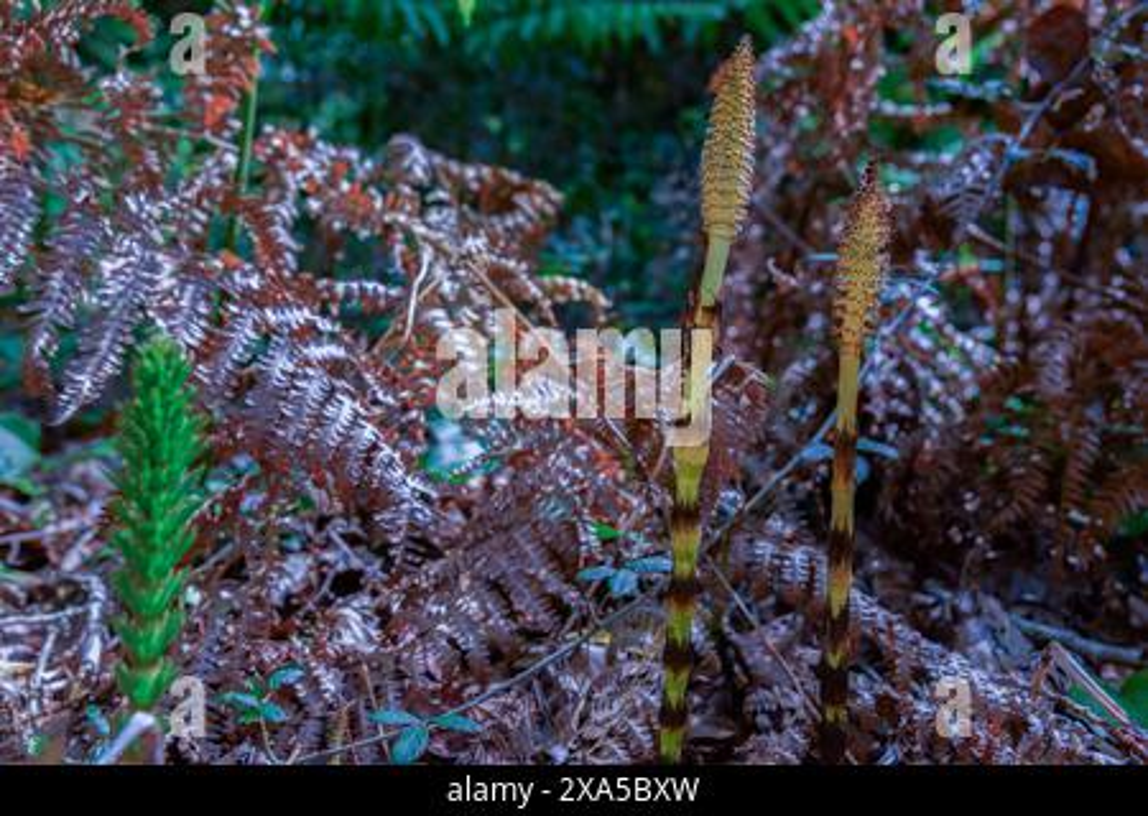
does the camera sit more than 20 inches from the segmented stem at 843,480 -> Yes.
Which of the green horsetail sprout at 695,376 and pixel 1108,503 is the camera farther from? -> pixel 1108,503
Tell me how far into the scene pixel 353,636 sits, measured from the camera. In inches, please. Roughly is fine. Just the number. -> 36
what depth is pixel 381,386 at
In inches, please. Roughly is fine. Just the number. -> 38
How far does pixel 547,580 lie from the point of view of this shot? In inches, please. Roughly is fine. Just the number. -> 35
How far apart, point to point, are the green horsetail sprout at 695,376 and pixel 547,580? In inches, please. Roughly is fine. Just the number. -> 8
